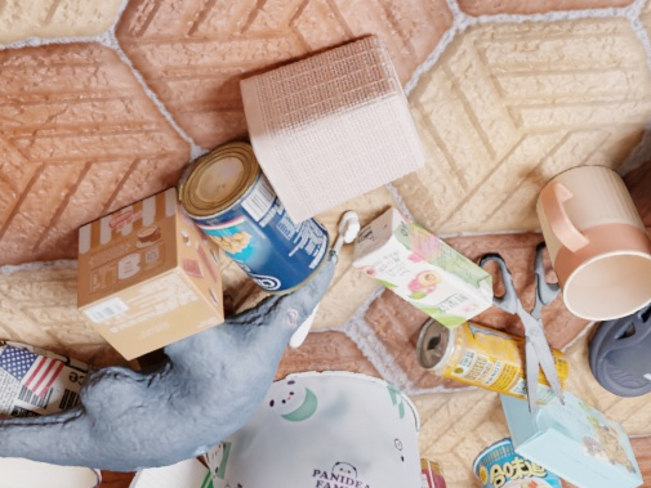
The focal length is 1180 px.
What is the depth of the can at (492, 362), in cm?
113.4
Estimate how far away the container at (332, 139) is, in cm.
87.6
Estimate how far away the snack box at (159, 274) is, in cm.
96.4
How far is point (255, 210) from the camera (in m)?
0.906
